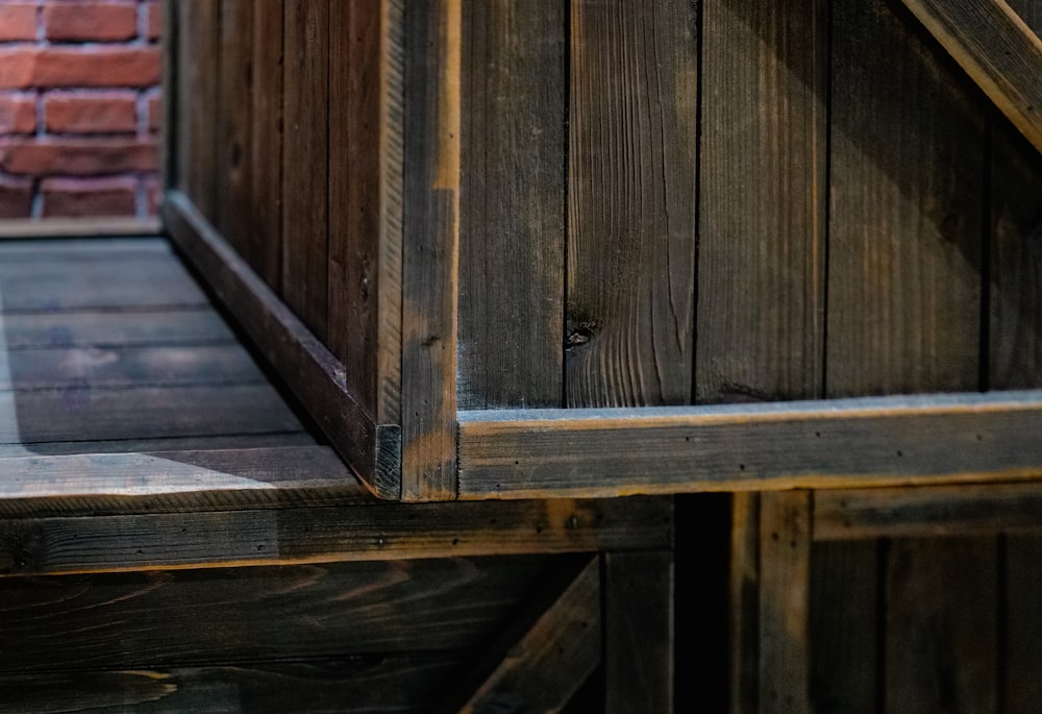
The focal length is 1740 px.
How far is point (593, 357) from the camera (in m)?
2.415
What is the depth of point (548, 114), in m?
2.371
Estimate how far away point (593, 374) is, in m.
2.417
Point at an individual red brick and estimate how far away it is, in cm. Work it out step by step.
Pixel: (89, 196)
Endpoints: (43, 196), (133, 196)
Apparent size = 133 - 43 = 90 px
Actual size ≈ 20.0 cm
Depth = focal length · actual size / apparent size = 1740 · 20.0 / 90 = 386.7 cm
